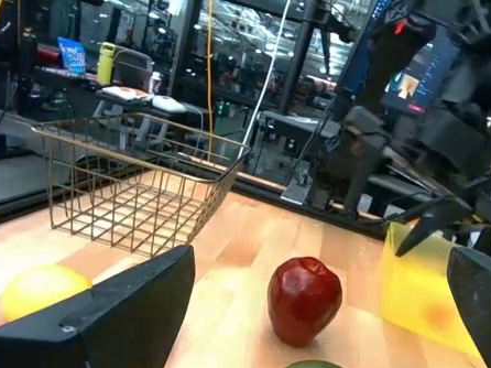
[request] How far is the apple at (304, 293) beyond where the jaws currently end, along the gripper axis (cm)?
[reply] About 19.0 centimeters.
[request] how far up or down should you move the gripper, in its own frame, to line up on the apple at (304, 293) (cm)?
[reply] Down by 14.1 centimeters.
